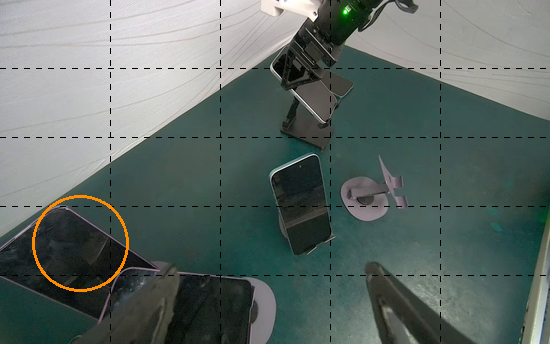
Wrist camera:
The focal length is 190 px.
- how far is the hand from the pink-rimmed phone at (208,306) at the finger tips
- 6.4 inches
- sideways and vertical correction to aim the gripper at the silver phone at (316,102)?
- 3.7 inches right / 0.8 inches up
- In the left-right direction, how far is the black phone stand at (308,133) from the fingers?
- 3.6 inches right
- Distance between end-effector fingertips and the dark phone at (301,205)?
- 7.0 inches
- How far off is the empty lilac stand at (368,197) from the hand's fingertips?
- 12.9 inches
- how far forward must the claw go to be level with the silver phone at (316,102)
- 12.8 inches
